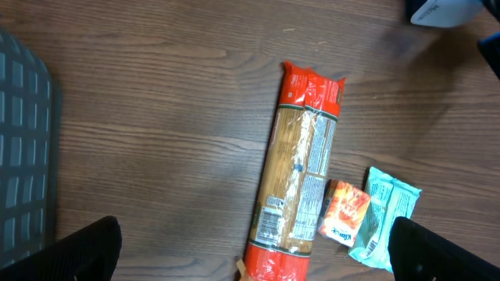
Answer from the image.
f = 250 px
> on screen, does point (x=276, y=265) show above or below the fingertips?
In the image, point (x=276, y=265) is below the fingertips.
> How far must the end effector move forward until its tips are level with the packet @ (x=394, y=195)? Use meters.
Estimated 0.210 m.
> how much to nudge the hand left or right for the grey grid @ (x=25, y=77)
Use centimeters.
It comes to 22.6 cm left.
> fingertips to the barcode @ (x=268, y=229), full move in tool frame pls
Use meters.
Shift 0.021 m right, 0.166 m down and 0.164 m forward.
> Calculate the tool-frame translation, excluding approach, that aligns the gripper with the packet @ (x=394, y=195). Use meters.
Aligning the claw with the packet @ (x=394, y=195) in the tool frame takes 0.199 m right and 0.148 m down.
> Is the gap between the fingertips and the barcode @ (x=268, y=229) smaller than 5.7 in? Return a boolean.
false
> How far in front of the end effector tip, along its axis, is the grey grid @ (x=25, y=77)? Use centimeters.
It's 18.2 cm.
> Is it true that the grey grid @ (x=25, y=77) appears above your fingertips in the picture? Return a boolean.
True.
